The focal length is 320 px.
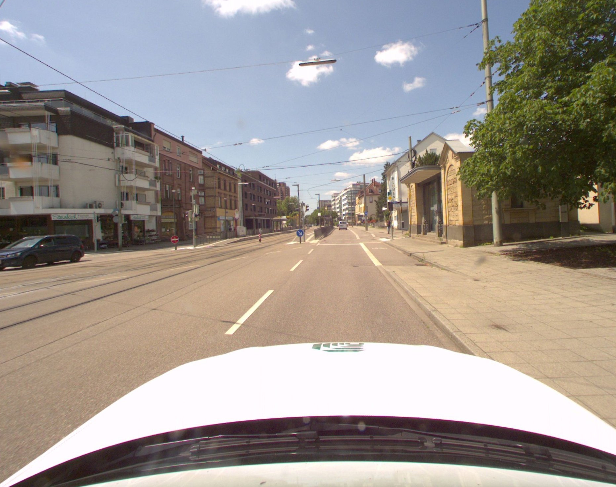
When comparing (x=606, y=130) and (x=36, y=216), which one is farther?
(x=36, y=216)

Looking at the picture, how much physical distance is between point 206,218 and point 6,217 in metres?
32.4

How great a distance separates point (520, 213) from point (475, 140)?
7227mm

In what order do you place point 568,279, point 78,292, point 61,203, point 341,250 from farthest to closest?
1. point 61,203
2. point 341,250
3. point 78,292
4. point 568,279

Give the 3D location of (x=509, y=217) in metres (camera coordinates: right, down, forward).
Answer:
(9.60, -1.19, 14.36)

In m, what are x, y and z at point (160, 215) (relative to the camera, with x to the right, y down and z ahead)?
(-17.32, -3.36, 39.36)

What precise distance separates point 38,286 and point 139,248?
25177 mm

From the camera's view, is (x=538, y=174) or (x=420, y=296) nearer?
(x=420, y=296)

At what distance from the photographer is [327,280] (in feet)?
28.2

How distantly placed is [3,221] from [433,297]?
130 feet

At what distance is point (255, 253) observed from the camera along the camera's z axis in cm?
1933

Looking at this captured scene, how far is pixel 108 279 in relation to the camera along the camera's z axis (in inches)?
448

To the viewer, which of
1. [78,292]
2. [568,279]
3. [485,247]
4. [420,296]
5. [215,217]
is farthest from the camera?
[215,217]

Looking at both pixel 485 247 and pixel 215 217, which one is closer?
pixel 485 247

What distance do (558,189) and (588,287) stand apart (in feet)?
16.5

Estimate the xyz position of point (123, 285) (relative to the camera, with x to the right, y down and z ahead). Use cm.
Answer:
(-521, 116, 972)

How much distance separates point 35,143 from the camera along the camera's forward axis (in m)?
27.4

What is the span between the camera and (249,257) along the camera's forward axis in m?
16.9

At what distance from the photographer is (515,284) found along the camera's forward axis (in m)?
6.63

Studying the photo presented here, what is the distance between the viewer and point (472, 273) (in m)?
8.43

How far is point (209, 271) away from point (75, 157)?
2566 centimetres

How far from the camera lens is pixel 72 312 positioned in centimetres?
668

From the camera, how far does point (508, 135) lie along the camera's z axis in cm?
867
